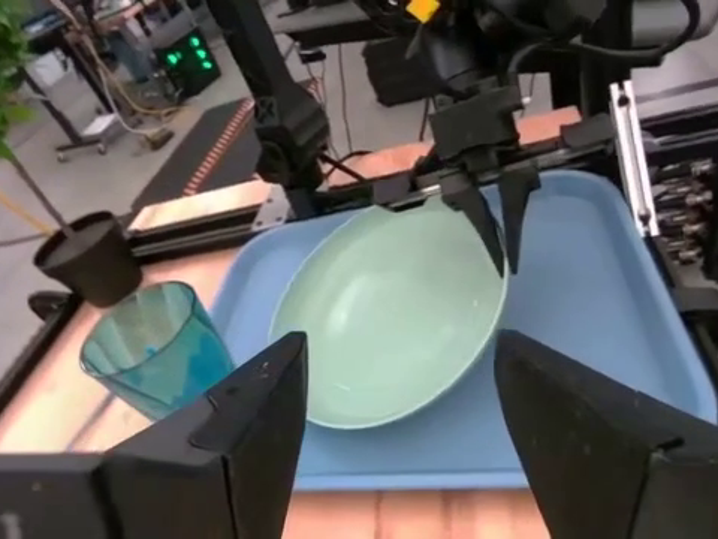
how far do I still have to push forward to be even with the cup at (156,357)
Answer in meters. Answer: About 0.19 m.
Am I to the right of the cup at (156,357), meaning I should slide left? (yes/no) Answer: yes
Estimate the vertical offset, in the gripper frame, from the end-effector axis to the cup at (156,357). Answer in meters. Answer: 0.11 m down.
